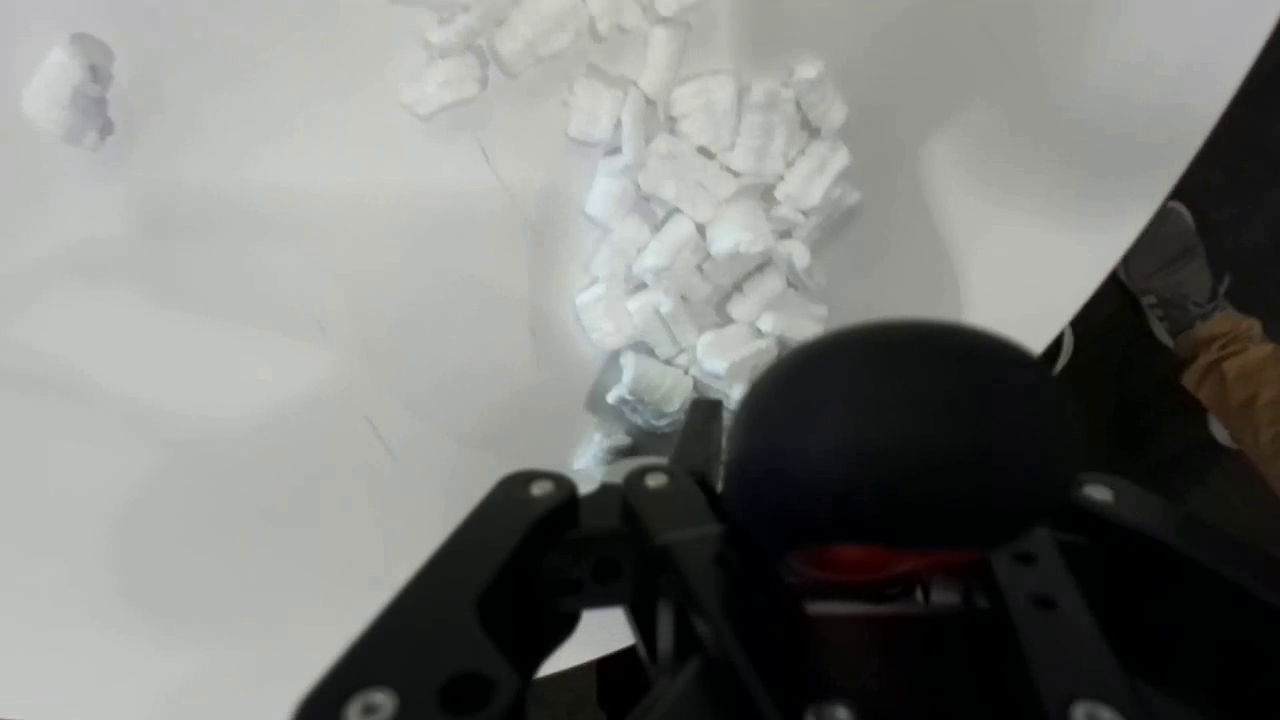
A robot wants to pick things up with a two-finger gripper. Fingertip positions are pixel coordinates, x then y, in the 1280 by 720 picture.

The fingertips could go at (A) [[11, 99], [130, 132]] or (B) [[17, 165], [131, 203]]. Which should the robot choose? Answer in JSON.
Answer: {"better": "A", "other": "misses"}

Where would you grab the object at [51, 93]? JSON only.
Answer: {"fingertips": [[4, 71], [137, 118]]}

